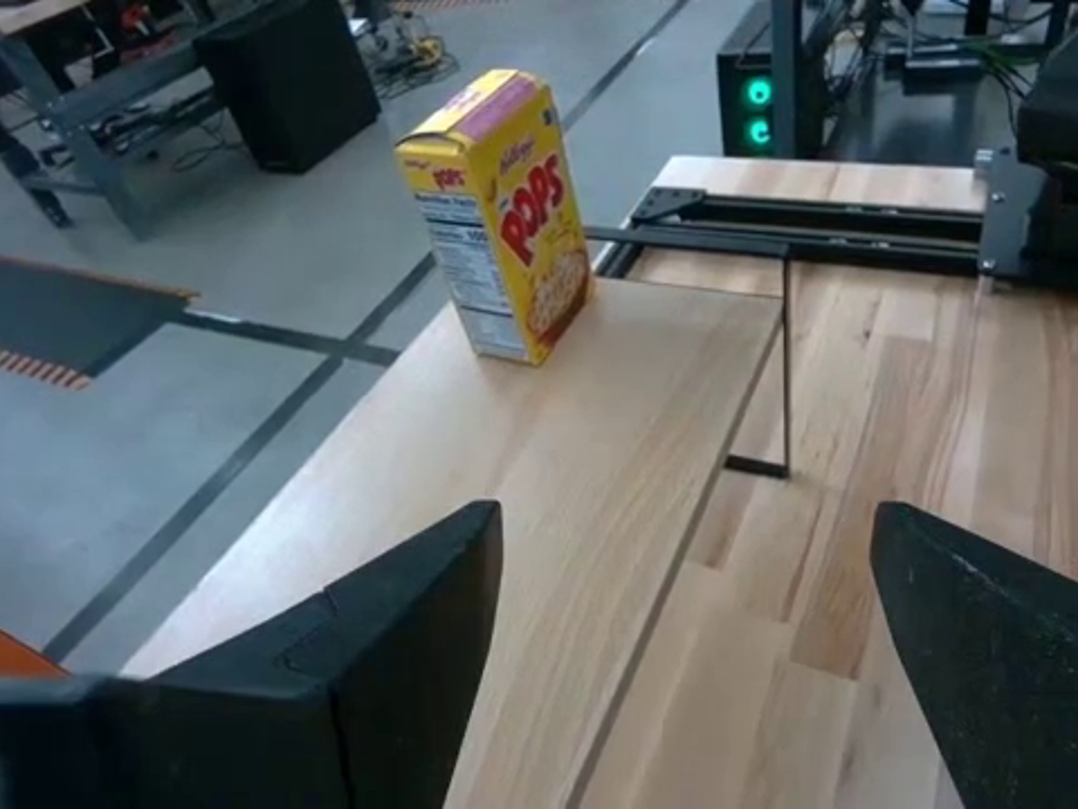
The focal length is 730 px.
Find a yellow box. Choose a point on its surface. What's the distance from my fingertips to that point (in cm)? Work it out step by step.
Where the fingertips would meet: pixel (698, 537), depth ≈ 11.0 cm
Yellow box: pixel (483, 153), depth ≈ 31.3 cm
Forward = object depth − fingertip depth = 31.3 − 11.0 = 20.3 cm
Right of the fingertips ≈ -7.4 cm
Down from the fingertips ≈ -13.0 cm
Distance = √(forward² + right² + down²) = √(20.3² + (-7.4)² + (-13.0)²) = 25.2 cm
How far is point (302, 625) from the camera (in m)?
0.067
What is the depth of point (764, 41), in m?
2.099
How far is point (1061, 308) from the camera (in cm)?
56.9
